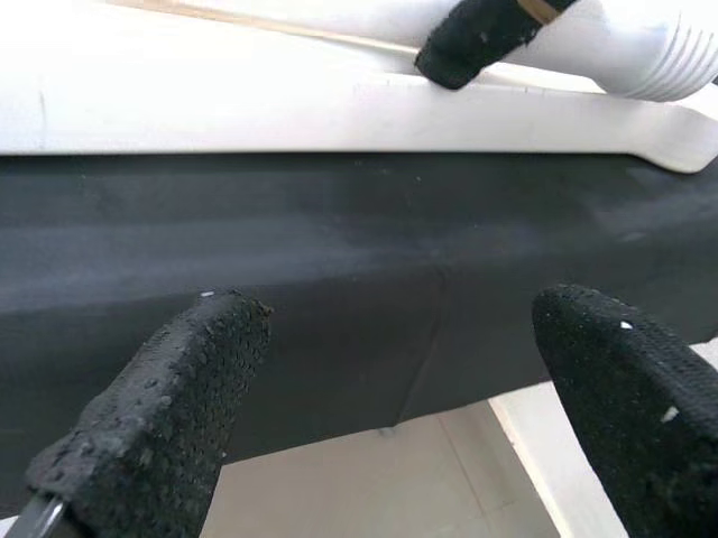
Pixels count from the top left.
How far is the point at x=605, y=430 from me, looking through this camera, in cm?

7 centimetres

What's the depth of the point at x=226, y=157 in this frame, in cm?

20 centimetres

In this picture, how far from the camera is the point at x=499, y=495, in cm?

79 centimetres

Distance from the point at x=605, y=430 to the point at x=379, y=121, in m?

0.17 metres

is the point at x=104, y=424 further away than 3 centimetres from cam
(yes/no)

Yes

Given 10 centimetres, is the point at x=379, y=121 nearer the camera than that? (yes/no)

No

